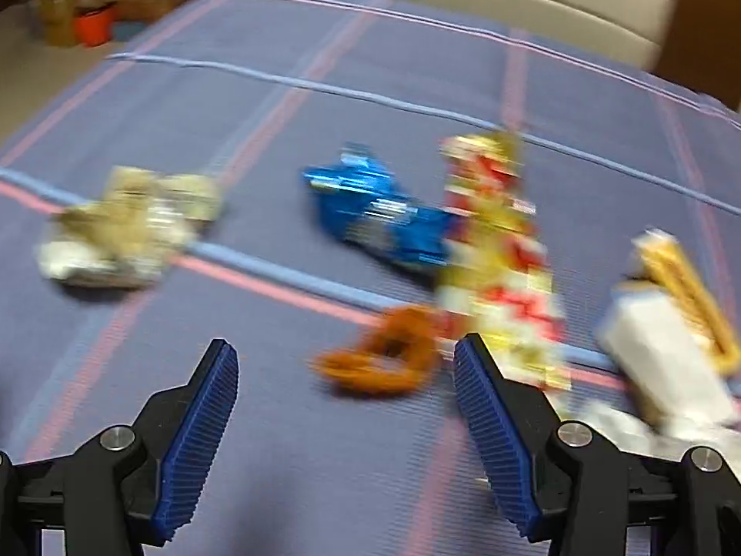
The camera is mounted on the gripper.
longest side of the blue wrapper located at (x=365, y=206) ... 8 cm
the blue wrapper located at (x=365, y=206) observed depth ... 21 cm
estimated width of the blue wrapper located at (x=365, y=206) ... 3 cm
